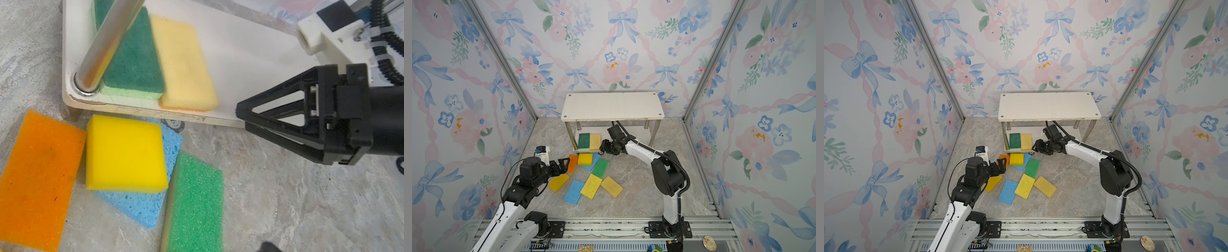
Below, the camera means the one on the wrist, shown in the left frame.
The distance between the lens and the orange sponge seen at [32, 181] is 8.8 inches.
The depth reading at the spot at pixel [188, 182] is 13.5 inches.
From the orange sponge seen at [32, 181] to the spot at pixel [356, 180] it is 23.7 inches.
